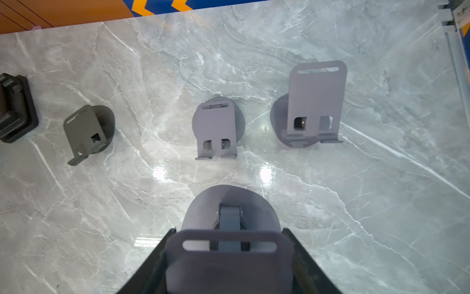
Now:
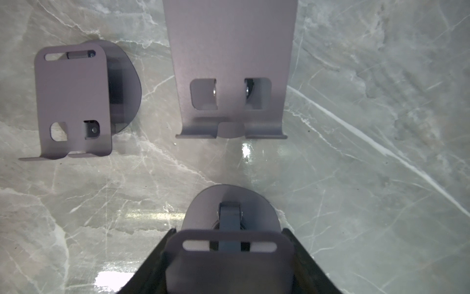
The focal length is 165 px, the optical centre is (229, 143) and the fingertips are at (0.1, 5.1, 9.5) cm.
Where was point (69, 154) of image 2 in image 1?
[213, 157]
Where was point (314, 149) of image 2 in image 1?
[353, 154]
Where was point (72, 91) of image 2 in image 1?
[215, 124]
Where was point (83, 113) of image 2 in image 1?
[221, 135]
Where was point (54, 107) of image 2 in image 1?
[206, 132]
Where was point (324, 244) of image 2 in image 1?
[366, 214]
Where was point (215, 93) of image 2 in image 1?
[303, 123]
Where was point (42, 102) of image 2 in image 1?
[199, 129]
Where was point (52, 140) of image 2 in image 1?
[204, 150]
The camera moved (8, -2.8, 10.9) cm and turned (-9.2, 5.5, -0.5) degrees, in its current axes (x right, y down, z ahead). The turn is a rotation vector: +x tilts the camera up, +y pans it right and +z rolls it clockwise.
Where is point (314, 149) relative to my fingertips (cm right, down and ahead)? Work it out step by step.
Match in image 1: (353, 154)
Lens distortion: small
Corrected for the turn = (353, 154) rotated by (9.2, -5.5, 0.5) degrees = (330, 129)
Parallax in y = 129 − 149 = -20 px
Pixels from centre = 129 − 143 = -14 px
Depth = (focal length × move down − pixels from centre × move ahead) ÷ parallax = (165 × (-2.8) − (-14) × 10.9) ÷ (-20) = (-462 − (-152.6)) ÷ (-20) = -309.4 ÷ (-20) = 15.5 cm
Right of the camera = (x − centre x) × depth ÷ focal length = (314 − 229) × 15.5 ÷ 165 = 8.0 cm
Down from the camera = (y − centre y) × depth ÷ focal length = (149 − 143) × 15.5 ÷ 165 = 0.6 cm
From the fingertips = (right, down, depth) − fingertips = (8.0, 0.6, 15.5) − (0.1, 5.1, 9.5) = (7.9, -4.5, 6.0) cm
Between the fingers? no
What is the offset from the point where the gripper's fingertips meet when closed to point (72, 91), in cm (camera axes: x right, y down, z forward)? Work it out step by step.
Match in image 1: (215, 124)
Lens distortion: small
Corrected for the turn = (215, 124) rotated by (9.2, -5.5, 0.5) degrees = (198, 96)
Parallax in x = 198 − 72 = 126 px
Pixels from centre = 198 − 229 = -31 px
Depth = (focal length × move right − pixels from centre × move ahead) ÷ parallax = (165 × 8 − (-31) × 10.9) ÷ 126 = (1320 − (-337.9)) ÷ 126 = 1657.9 ÷ 126 = 13.2 cm
Right of the camera ≈ -12.6 cm
Down from the camera ≈ -3.8 cm
From the fingertips = (right, down, depth) − fingertips = (-12.6, -3.8, 13.2) − (0.1, 5.1, 9.5) = (-12.7, -8.9, 3.7) cm
Between the fingers? no
